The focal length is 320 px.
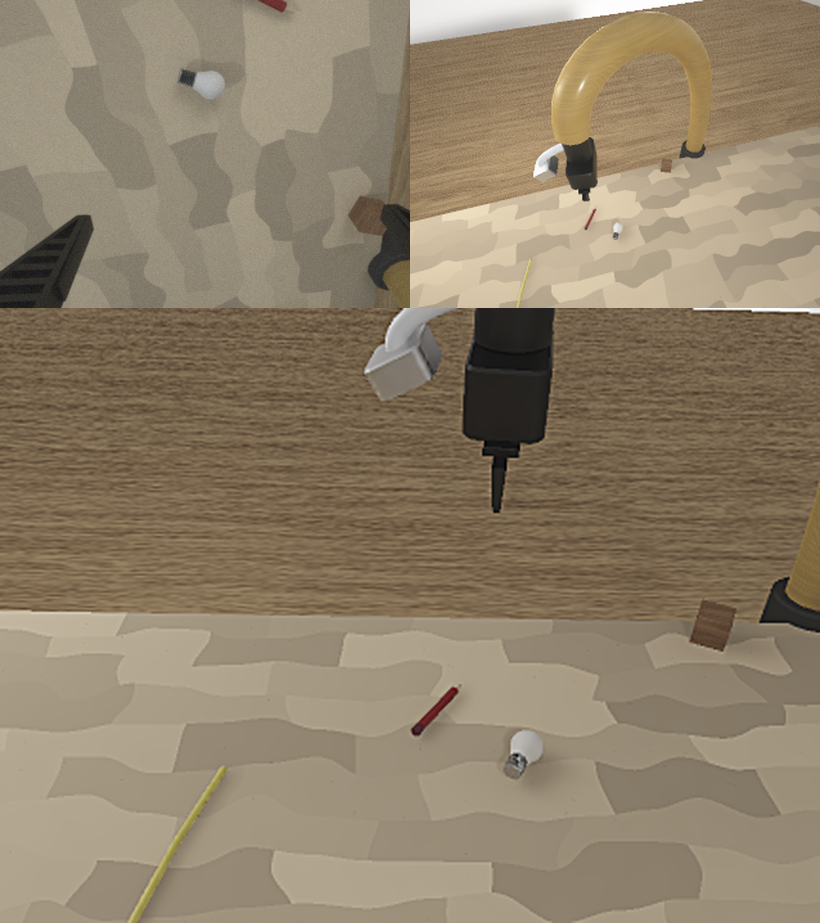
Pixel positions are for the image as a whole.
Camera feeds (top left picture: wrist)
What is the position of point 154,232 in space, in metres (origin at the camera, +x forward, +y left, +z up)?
(0.463, 0.073, -0.113)

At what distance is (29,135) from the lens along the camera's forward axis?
1.228ft

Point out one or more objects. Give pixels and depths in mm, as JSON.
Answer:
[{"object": "bulb", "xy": [203, 82], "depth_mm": 330}, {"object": "cube", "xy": [367, 216], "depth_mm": 429}]

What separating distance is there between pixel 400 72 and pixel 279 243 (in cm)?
28.2

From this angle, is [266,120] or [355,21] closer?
[355,21]

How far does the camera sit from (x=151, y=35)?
32.7cm

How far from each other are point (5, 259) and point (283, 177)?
416mm

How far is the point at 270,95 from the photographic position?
36.9 cm

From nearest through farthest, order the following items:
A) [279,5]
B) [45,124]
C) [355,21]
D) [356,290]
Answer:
[279,5] < [355,21] < [45,124] < [356,290]

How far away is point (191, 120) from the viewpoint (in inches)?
14.88

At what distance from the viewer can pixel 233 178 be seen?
1.391 ft

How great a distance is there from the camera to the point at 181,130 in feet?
1.260

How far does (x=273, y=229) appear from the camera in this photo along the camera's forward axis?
47.6cm

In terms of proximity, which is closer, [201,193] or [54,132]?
[54,132]

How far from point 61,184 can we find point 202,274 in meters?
0.259

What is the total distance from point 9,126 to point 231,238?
327 millimetres

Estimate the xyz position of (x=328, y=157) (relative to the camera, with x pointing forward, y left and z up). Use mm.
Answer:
(417, -160, -5)

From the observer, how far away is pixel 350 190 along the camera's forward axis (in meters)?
0.448
